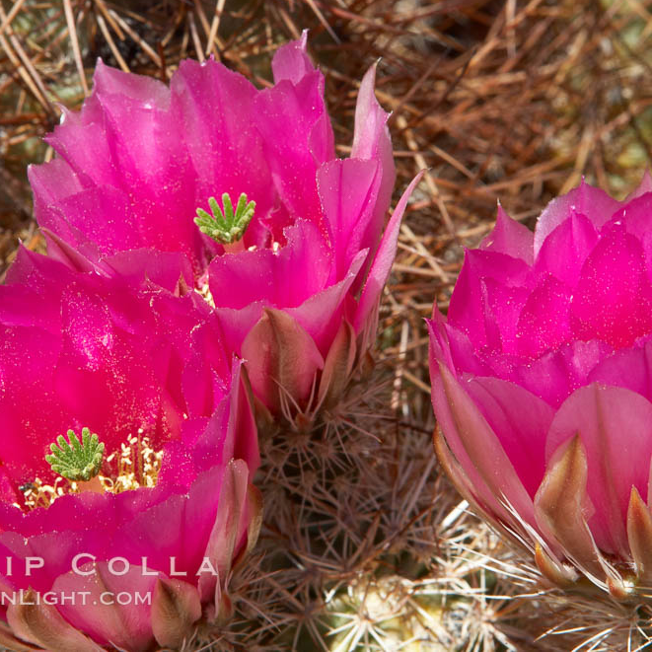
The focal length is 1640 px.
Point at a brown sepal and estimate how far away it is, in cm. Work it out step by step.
Position in the image: (568, 505)
Edge pixels: (560, 447), (576, 565)
Size in the image = sqrt((576 - 560)^2 + (565 - 447)^2) = 119 px
Actual size ≈ 1.7 cm
Depth = focal length * actual size / size in the image = 1640 * 1.7 / 119 = 23.4 cm
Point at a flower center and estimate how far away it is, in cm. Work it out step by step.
Position in the image: (93, 469)
Edge pixels: (18, 487), (164, 452)
Size in the image = sqrt((164 - 18)^2 + (487 - 452)^2) = 150 px
Actual size ≈ 2.4 cm
Depth = focal length * actual size / size in the image = 1640 * 2.4 / 150 = 26.2 cm
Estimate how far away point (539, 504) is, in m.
0.231
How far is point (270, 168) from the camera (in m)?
0.267
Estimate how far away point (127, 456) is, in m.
0.265
